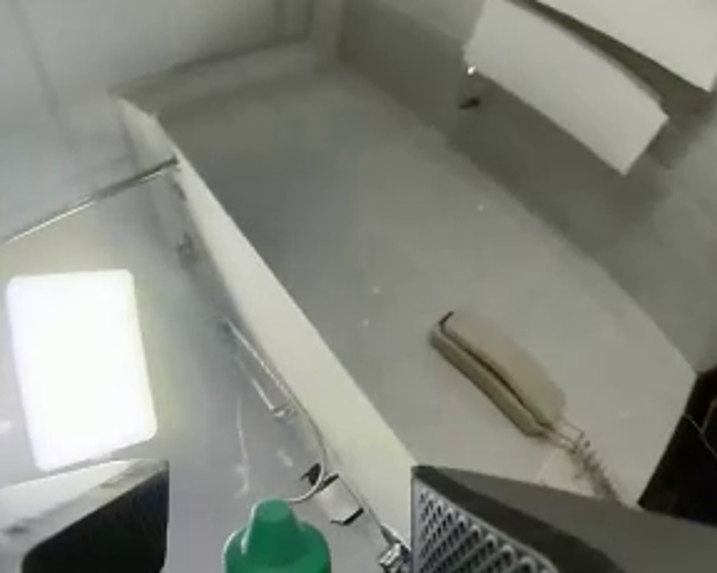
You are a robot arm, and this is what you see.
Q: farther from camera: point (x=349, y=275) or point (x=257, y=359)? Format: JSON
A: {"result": "point (x=257, y=359)"}
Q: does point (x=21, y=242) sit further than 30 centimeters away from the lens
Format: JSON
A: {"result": true}
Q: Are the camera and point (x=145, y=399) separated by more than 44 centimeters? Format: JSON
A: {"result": true}
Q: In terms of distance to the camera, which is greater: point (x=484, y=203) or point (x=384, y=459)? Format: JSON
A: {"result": "point (x=484, y=203)"}
